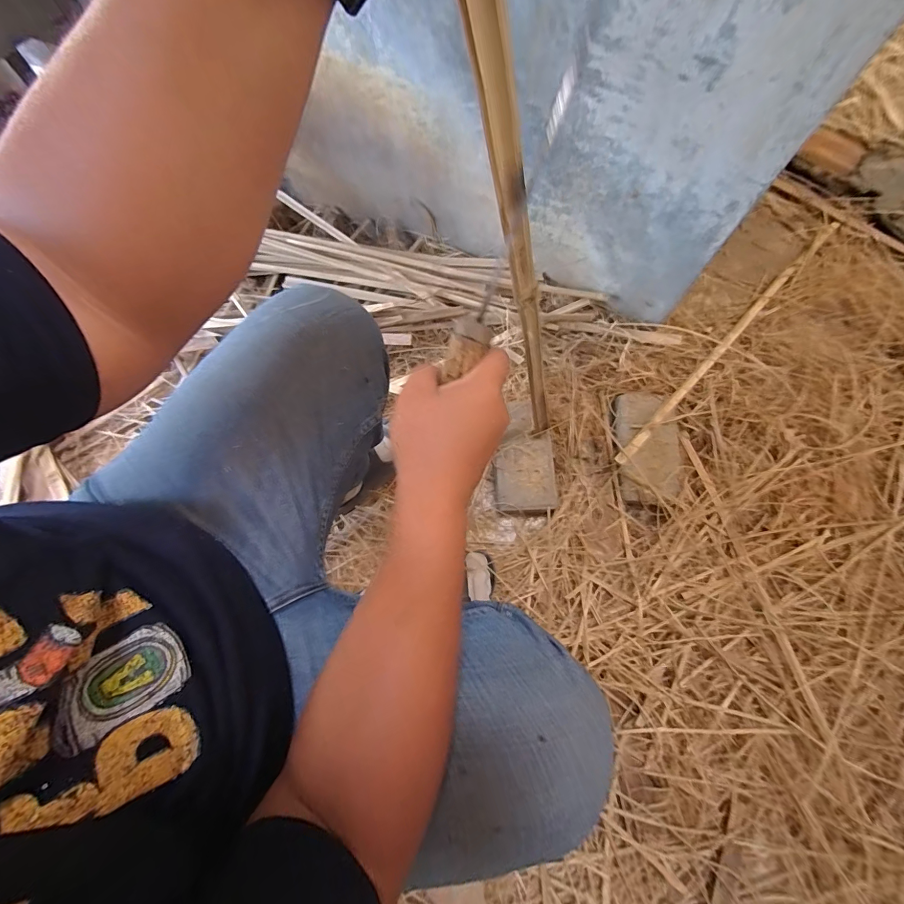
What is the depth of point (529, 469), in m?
0.71
